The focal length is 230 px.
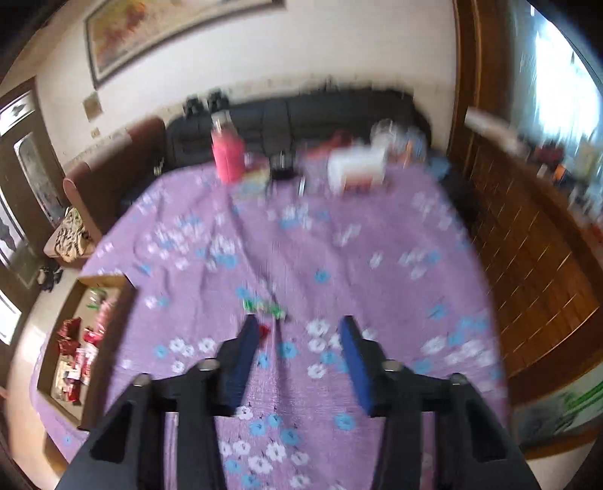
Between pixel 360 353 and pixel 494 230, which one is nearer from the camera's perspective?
pixel 360 353

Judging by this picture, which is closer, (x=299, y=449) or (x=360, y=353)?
(x=360, y=353)

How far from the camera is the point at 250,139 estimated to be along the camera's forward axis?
4.378 feet

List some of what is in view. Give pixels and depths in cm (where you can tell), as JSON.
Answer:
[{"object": "red packet", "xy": [265, 331]}, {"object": "box", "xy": [106, 281], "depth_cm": 37.0}, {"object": "green candy", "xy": [264, 307], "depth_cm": 32.6}]

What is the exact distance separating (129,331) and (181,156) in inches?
59.62

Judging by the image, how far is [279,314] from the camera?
31.7 centimetres

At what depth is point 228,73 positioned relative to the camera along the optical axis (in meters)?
1.203

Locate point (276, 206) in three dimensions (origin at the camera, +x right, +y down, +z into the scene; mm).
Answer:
(-47, -115, 492)

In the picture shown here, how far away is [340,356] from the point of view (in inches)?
10.51

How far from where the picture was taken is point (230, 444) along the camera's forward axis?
19.8 centimetres

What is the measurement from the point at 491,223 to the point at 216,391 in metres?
1.167

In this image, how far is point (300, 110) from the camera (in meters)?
1.214

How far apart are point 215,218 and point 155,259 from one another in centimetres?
16.1

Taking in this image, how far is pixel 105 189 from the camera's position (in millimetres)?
1055

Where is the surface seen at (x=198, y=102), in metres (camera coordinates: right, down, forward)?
(-0.747, -1.186, 1.326)

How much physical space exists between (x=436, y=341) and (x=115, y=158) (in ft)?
5.918

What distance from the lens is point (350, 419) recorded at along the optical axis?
211mm

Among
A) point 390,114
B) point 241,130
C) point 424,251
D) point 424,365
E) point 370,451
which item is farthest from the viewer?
point 241,130
